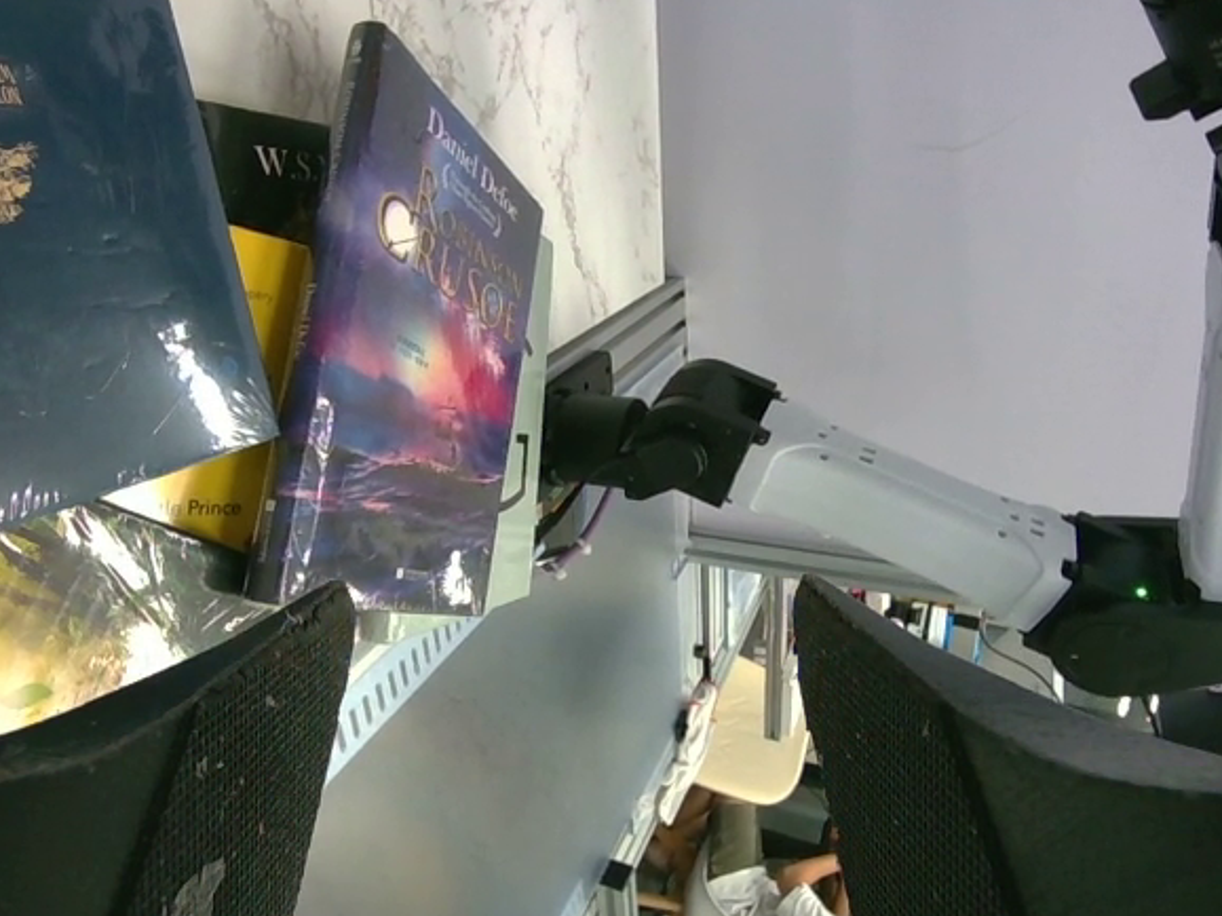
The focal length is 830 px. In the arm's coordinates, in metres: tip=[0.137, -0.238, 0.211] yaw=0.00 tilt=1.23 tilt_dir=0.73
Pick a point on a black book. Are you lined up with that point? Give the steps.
Black book: at (271, 153)
Going straight down, the gripper lands at: (46, 506)
Error right in the picture ~ 0.121 m
Error up in the picture ~ 0.109 m
Picture right, in the arm's axes = (cos(yaw), sin(yaw)) = (cos(0.00), sin(0.00)) = (1.000, 0.000)
Picture up, in the arm's axes = (-sin(yaw), cos(yaw)) = (0.000, 1.000)
Move = error right * picture right + error up * picture up = 0.121 * (1.000, 0.000) + 0.109 * (0.000, 1.000) = (0.121, 0.109) m
New position = tip + move = (0.137, -0.238) + (0.121, 0.109) = (0.258, -0.129) m
Length of the move = sqrt(0.121**2 + 0.109**2) = 0.163 m
Lined up (within 0.02 m)? 0.163 >= 0.02, so no
